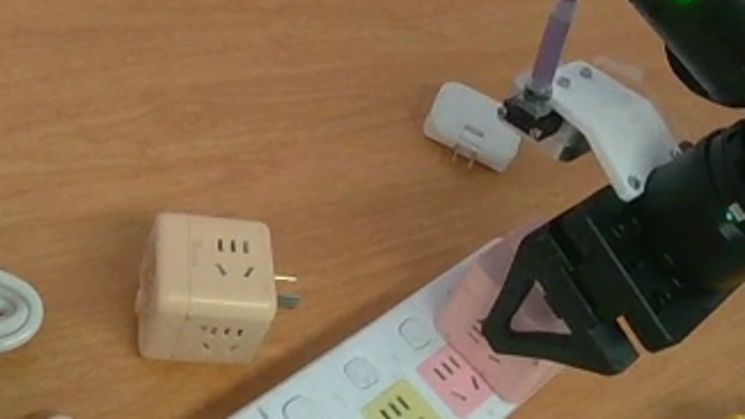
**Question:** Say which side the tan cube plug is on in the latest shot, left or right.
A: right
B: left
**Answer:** B: left

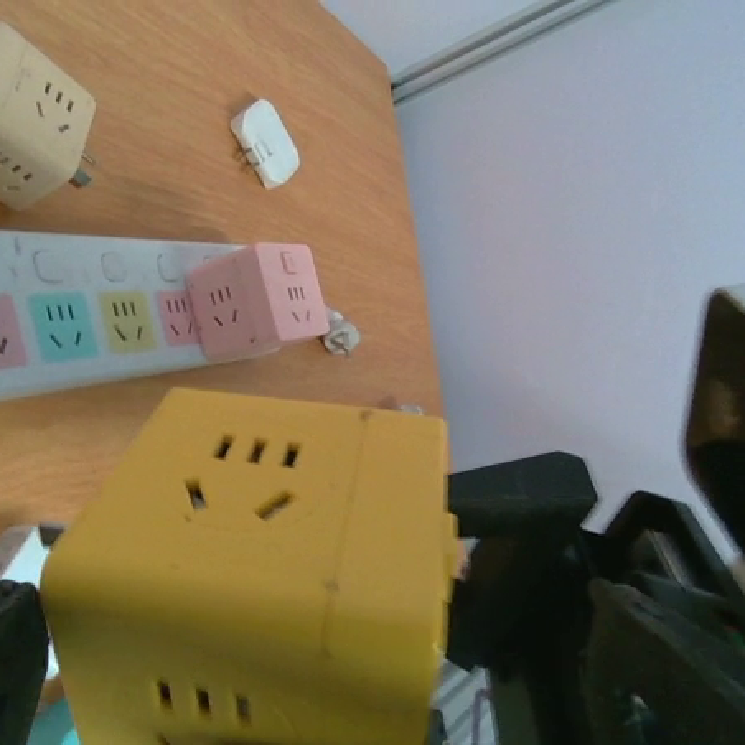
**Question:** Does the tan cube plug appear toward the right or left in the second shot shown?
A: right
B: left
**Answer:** B: left

